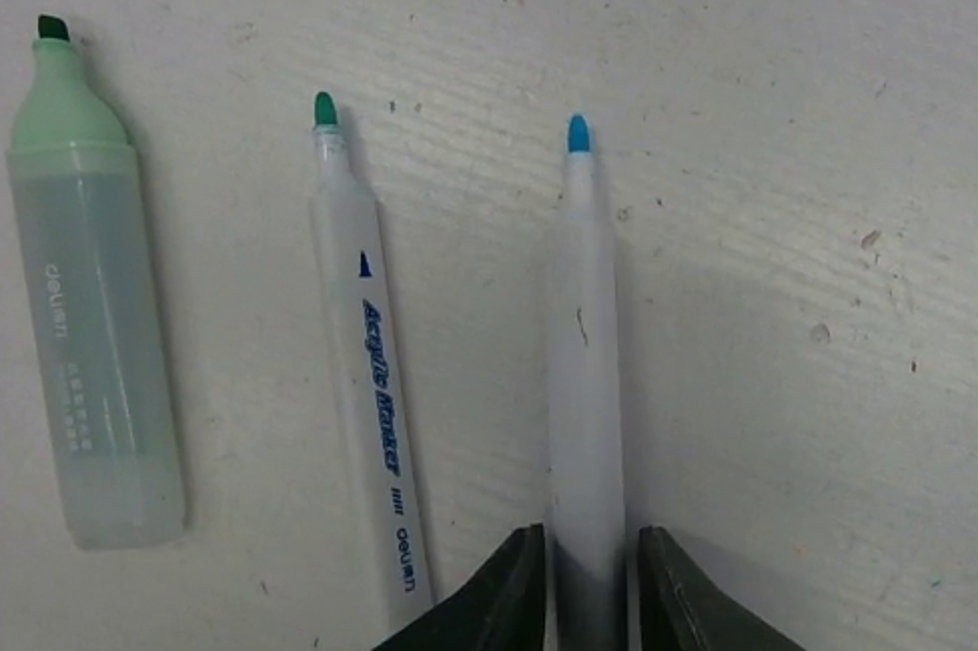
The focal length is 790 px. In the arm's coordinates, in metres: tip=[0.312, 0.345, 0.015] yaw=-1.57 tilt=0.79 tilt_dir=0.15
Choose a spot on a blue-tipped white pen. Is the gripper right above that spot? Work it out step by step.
Blue-tipped white pen: pixel (584, 387)
Spot straight below the gripper: (589, 515)
Gap right in the image ~ -0.001 m
Gap up in the image ~ 0.025 m
Image right, in the arm's axes = (cos(yaw), sin(yaw)) = (cos(-1.57), sin(-1.57)) = (0.001, -1.000)
Image up, in the arm's axes = (-sin(yaw), cos(yaw)) = (1.000, 0.001)
Move = gap right * image right + gap up * image up = -0.001 * (0.001, -1.000) + 0.025 * (1.000, 0.001) = (0.025, 0.001) m
Goal = tip + move = (0.312, 0.345) + (0.025, 0.001) = (0.337, 0.346) m
Distance to move = sqrt(0.025**2 + 0.001**2) = 0.025 m
Lined up (within 0.02 m)? 0.025 >= 0.02, so no
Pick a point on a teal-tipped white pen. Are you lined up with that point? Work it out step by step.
Teal-tipped white pen: pixel (371, 371)
Spot straight below the gripper: (589, 515)
Gap right in the image ~ -0.041 m
Gap up in the image ~ 0.027 m
Image right, in the arm's axes = (cos(yaw), sin(yaw)) = (cos(-1.57), sin(-1.57)) = (0.001, -1.000)
Image up, in the arm's axes = (-sin(yaw), cos(yaw)) = (1.000, 0.001)
Move = gap right * image right + gap up * image up = -0.041 * (0.001, -1.000) + 0.027 * (1.000, 0.001) = (0.027, 0.041) m
Goal = tip + move = (0.312, 0.345) + (0.027, 0.041) = (0.339, 0.386) m
Distance to move = sqrt(0.027**2 + 0.041**2) = 0.049 m
Lined up (within 0.02 m)? 0.049 >= 0.02, so no
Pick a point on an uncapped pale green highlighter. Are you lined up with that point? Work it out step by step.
Uncapped pale green highlighter: pixel (91, 309)
Spot straight below the gripper: (589, 515)
Gap right in the image ~ -0.096 m
Gap up in the image ~ 0.039 m
Image right, in the arm's axes = (cos(yaw), sin(yaw)) = (cos(-1.57), sin(-1.57)) = (0.001, -1.000)
Image up, in the arm's axes = (-sin(yaw), cos(yaw)) = (1.000, 0.001)
Move = gap right * image right + gap up * image up = -0.096 * (0.001, -1.000) + 0.039 * (1.000, 0.001) = (0.039, 0.096) m
Goal = tip + move = (0.312, 0.345) + (0.039, 0.096) = (0.351, 0.441) m
Distance to move = sqrt(0.039**2 + 0.096**2) = 0.104 m
Lined up (within 0.02 m)? 0.104 >= 0.02, so no
